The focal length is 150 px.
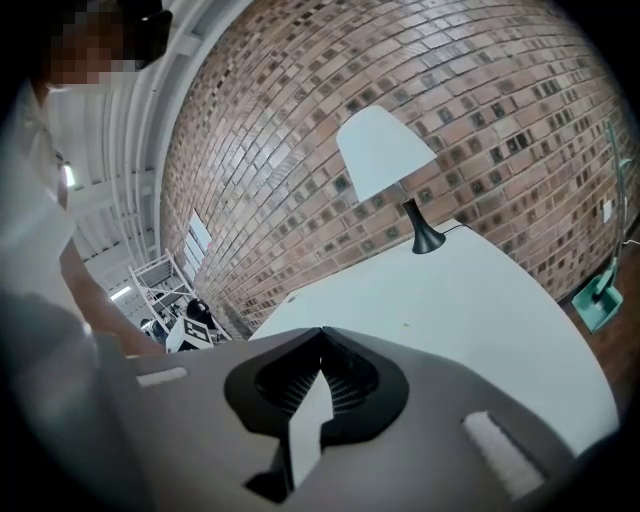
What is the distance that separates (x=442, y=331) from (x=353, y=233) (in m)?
0.435

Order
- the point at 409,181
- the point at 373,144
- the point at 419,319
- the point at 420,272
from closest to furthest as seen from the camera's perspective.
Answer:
the point at 419,319, the point at 373,144, the point at 420,272, the point at 409,181

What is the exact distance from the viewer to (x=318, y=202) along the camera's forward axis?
1.809ft

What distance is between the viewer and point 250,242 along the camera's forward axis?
79.8 cm

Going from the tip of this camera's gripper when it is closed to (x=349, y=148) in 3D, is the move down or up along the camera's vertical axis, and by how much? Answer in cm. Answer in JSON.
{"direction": "up", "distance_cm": 29.4}

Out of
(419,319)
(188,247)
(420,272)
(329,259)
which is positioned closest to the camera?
(419,319)

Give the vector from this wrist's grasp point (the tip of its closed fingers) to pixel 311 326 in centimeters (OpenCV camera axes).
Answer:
(-1.8, 14.3, 27.5)

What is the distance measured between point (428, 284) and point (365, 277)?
8.24 inches

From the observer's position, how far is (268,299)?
96.2 centimetres

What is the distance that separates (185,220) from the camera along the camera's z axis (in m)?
1.070

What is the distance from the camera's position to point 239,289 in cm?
108.2

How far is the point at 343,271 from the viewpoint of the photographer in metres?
0.612

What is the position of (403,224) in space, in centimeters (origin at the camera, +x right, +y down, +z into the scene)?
(27.8, -9.9, 46.2)

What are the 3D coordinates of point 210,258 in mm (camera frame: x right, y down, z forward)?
(-929, 38, 1099)

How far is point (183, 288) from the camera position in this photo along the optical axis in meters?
1.696

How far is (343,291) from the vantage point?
0.453m

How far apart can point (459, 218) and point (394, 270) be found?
29.5cm

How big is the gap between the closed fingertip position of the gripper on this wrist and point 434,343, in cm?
17.2

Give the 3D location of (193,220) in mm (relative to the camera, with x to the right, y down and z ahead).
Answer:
(-1043, -275, 998)

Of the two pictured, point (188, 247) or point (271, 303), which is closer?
point (271, 303)

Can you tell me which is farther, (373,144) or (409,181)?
(409,181)

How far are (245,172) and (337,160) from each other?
1.482 feet

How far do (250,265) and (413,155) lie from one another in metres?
0.938

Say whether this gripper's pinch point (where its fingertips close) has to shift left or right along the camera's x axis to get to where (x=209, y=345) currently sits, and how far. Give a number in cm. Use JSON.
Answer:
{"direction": "left", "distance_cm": 17.9}

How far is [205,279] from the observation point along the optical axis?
1348mm

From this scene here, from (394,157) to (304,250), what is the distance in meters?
0.509

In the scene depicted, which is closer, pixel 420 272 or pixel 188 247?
pixel 420 272
